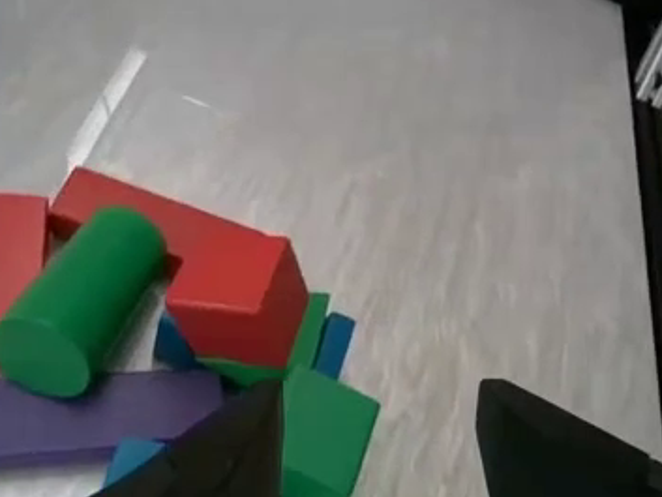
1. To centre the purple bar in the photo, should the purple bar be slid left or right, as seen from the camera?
right
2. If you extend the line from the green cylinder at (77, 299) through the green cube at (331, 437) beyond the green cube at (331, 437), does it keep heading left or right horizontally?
right
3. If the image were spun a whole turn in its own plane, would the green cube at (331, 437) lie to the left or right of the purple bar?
right
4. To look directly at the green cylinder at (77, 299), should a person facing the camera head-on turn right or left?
right
